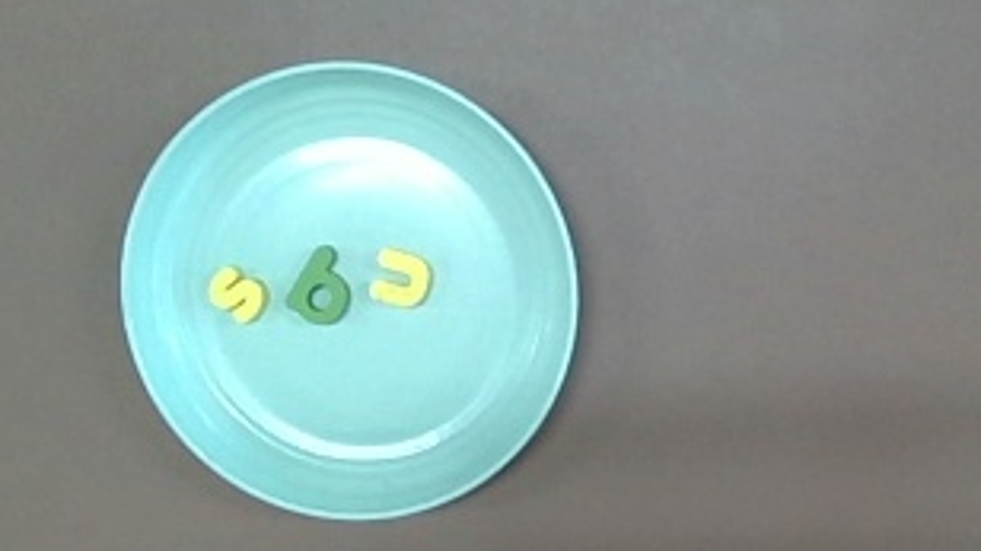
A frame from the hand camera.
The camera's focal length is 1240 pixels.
Prompt: Ignore everything else; how wide is the blue plate located at (345,243)?
Response: 0.198m

